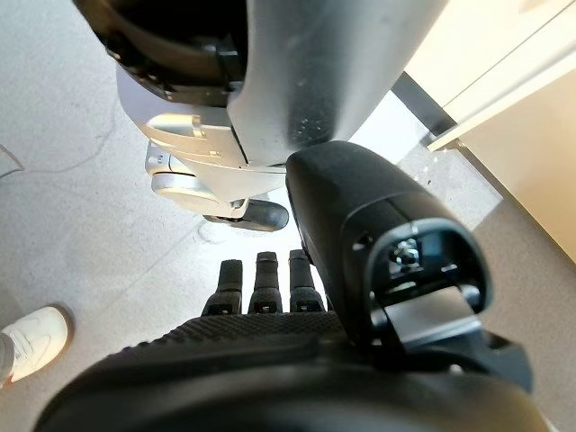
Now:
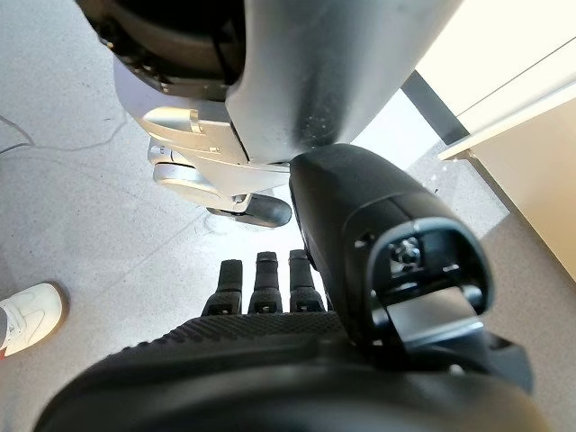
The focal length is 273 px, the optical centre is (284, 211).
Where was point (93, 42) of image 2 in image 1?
[79, 62]
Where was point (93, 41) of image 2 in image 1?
[78, 62]
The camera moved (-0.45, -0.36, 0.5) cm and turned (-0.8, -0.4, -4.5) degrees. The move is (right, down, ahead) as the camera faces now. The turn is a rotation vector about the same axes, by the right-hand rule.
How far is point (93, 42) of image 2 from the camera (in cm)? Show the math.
Same point in image 1: (79, 62)
Lens distortion: small
Corrected for the turn = (79, 62) rotated by (0.8, 0.4, 4.5) degrees = (93, 42)
Disparity in x = 93 - 93 = 0 px, too small to triangulate
Depth by eye ≈ 68.8 cm
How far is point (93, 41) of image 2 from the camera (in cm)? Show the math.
Same point in image 1: (78, 62)
Lens distortion: small
Corrected for the turn = (78, 62) rotated by (0.8, 0.4, 4.5) degrees = (92, 42)
Disparity in x = 92 - 93 = -1 px, too small to triangulate
Depth by eye ≈ 68.8 cm
